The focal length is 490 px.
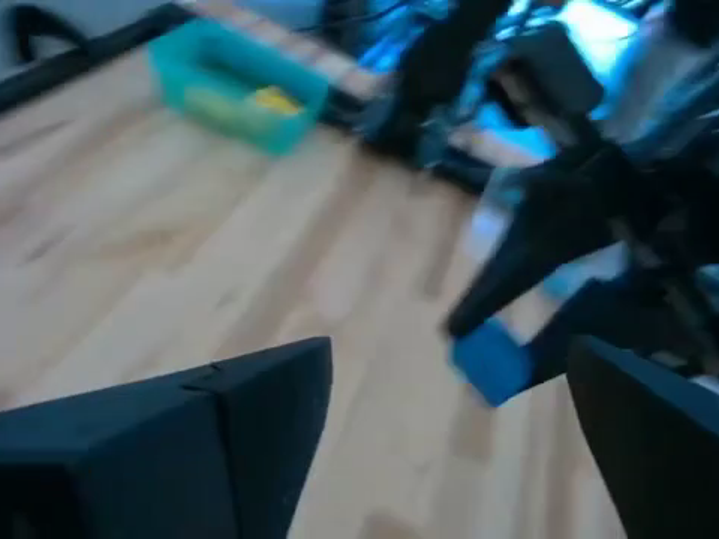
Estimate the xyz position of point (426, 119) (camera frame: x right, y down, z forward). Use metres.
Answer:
(0.090, -0.200, 0.639)

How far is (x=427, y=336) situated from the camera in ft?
1.631

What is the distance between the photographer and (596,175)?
16.6cm

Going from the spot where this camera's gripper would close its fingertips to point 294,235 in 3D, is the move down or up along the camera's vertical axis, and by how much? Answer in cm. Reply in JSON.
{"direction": "up", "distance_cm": 5.7}

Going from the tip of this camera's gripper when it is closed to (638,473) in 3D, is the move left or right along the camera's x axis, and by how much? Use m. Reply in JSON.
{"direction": "right", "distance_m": 0.026}

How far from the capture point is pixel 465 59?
1.895ft

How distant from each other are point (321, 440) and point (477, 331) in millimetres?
248

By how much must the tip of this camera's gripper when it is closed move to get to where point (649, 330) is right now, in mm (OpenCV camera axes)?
(97, 4, 77)

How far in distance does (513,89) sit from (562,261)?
69mm

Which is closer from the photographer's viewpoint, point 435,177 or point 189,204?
point 189,204

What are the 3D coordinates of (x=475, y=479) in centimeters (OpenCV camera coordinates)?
(10.2, 18.3, 41.2)

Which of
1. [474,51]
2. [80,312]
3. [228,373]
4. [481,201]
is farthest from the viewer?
[481,201]

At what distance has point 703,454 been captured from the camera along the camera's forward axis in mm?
60

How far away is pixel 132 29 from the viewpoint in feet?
2.170

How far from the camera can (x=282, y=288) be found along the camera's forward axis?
486 mm

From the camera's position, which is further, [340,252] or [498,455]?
[340,252]

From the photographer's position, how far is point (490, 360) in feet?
0.633

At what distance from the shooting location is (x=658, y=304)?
187 mm

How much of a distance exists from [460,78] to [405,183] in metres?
0.148

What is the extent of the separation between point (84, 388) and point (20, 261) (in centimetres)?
13.3

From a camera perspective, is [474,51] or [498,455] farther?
[474,51]

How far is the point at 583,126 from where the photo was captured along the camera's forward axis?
6.60 inches

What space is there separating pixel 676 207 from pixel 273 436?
0.574 ft

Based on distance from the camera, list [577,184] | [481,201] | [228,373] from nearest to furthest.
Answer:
[228,373] < [577,184] < [481,201]

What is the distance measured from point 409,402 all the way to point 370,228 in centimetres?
21.7

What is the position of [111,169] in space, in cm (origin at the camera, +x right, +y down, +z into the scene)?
(-25.2, -10.2, 52.1)

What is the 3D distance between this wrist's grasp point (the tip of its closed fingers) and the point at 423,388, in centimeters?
36.3
